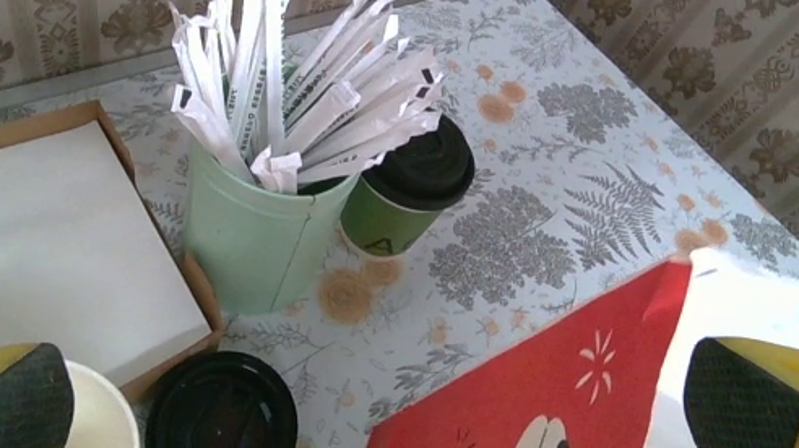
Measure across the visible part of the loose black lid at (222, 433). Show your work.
Real span ≈ 8.9 cm
Endpoints: (147, 424), (295, 442)
Span in the image = √((295 − 147)² + (442 − 424)²) = 149 px
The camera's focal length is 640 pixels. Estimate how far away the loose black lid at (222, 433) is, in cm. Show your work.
Distance = focal length × real span ÷ span in the image = 640 × 8.9 ÷ 149 = 38.2 cm
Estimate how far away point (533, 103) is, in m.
0.696
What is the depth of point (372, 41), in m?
0.367
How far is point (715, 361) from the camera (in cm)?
8.7
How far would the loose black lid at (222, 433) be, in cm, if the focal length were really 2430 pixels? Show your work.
Distance = focal length × real span ÷ span in the image = 2430 × 8.9 ÷ 149 = 145.1 cm
